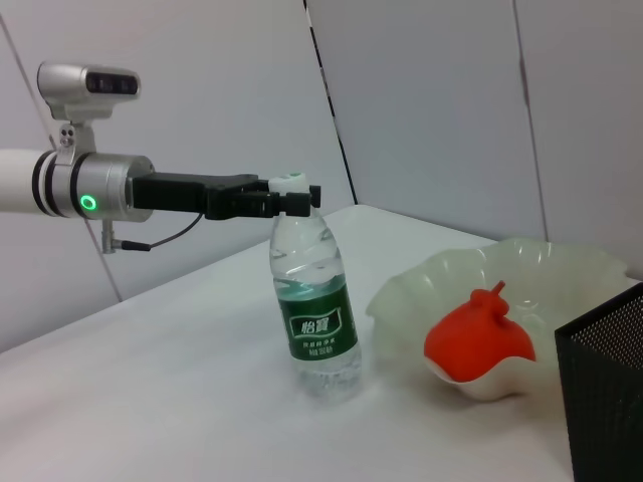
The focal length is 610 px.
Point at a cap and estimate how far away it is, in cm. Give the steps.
Position in the image: (291, 183)
Edge pixels: (268, 185), (307, 182)
Span in the image = √((307 − 268)² + (185 − 182)²) = 39 px
Actual span ≈ 3.1 cm
Depth = focal length × actual span / span in the image = 610 × 3.1 / 39 = 48.5 cm
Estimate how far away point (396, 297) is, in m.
0.564
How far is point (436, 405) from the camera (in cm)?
48.3
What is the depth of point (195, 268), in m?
0.927
